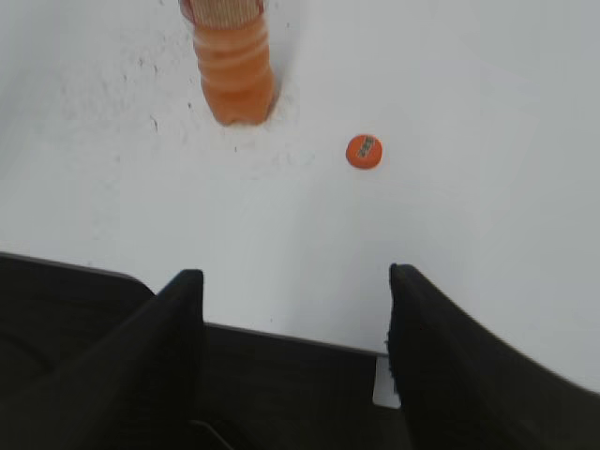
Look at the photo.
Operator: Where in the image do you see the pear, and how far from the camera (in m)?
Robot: Pear not visible.
